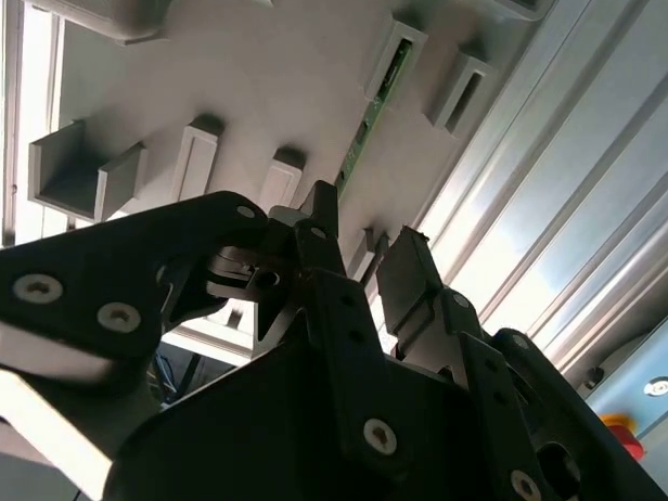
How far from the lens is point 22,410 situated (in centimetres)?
6.7

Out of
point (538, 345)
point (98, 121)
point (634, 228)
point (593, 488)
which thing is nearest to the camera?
point (593, 488)

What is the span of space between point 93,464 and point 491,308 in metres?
0.277

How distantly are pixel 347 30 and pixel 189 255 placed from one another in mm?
161

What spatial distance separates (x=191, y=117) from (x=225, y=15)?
5.4cm

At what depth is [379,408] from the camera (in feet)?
0.229

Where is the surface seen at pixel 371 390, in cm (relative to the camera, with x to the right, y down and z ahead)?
(0.6, 2.4, 7.2)

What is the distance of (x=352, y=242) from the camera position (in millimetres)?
266

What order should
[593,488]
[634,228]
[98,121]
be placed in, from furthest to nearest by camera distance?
[634,228], [98,121], [593,488]

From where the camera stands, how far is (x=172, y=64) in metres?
0.217

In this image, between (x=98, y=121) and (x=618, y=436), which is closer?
(x=98, y=121)

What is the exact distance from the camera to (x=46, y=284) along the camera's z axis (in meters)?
0.069

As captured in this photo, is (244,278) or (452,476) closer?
(452,476)

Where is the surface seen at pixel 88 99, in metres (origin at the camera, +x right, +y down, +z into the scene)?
(-0.132, -0.081, 0.229)

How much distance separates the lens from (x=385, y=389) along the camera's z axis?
0.243 ft

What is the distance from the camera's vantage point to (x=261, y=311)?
4.46 inches

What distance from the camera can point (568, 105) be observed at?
22.4 cm

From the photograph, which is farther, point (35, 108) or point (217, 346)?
point (217, 346)

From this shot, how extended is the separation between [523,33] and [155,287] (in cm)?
21.2

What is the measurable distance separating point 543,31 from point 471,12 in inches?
1.53

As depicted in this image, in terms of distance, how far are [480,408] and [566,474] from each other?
0.033 metres

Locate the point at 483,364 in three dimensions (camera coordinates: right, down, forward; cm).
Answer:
(3.3, 2.5, 9.4)

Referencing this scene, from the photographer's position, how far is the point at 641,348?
0.268 meters
